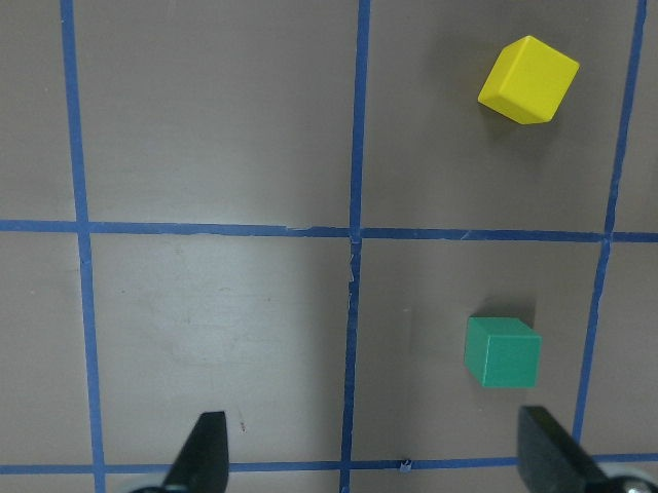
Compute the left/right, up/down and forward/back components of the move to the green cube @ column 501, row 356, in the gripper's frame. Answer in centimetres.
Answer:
right 13.6 centimetres, down 6.5 centimetres, forward 25.1 centimetres
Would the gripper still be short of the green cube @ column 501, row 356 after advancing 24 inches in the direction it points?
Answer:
no
